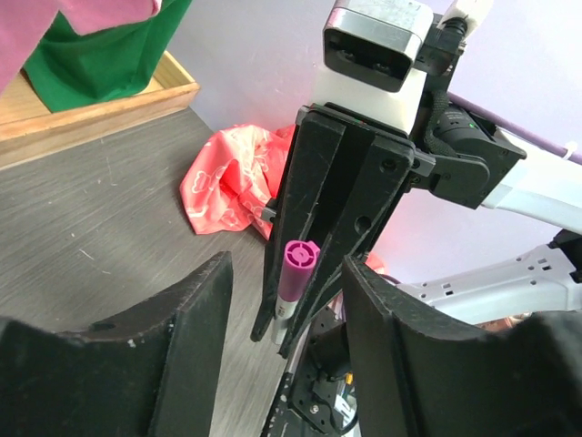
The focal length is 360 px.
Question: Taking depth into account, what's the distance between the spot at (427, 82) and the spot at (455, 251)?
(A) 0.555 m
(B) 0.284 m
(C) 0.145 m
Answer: A

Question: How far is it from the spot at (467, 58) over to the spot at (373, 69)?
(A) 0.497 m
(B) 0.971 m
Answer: A

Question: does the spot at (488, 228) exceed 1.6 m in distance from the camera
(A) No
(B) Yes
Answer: A

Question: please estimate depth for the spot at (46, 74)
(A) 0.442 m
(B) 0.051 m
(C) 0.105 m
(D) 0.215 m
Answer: A

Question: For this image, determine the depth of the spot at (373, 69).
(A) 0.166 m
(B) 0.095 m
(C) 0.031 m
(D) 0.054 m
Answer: A

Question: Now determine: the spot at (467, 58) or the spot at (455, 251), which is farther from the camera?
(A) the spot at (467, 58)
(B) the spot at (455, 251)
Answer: B

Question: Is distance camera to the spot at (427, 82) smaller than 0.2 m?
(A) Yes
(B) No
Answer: B

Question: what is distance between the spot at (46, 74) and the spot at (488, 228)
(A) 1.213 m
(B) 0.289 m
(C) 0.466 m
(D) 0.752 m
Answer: D

